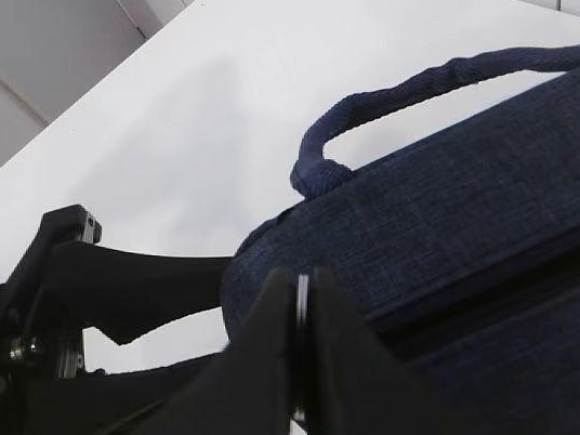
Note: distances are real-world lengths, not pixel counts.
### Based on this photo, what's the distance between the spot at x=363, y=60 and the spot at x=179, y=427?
0.49 metres.

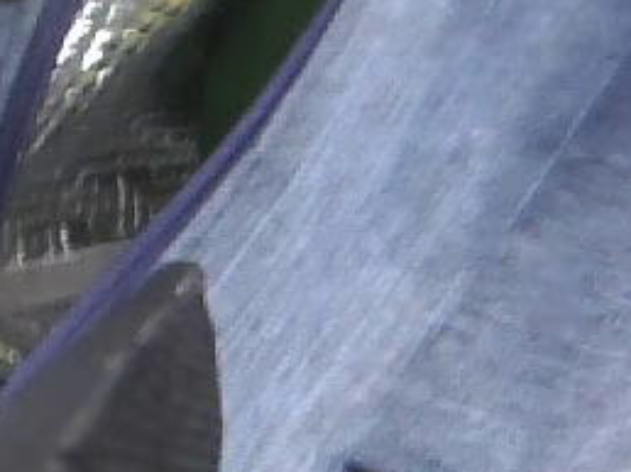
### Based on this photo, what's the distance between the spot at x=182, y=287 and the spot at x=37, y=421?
0.02 metres.

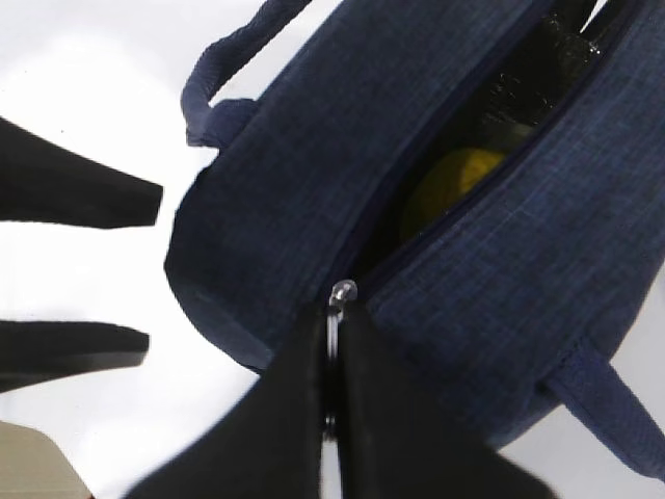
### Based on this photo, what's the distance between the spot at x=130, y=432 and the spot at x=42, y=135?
0.27 metres.

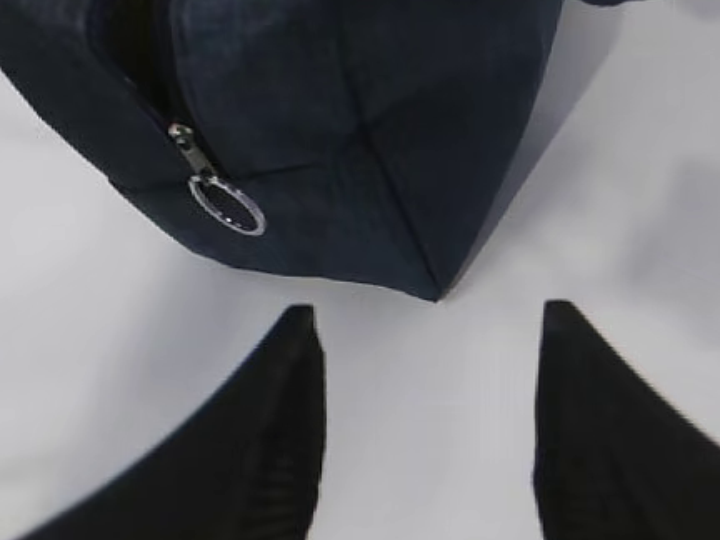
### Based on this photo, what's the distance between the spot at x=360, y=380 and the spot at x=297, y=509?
0.23 metres.

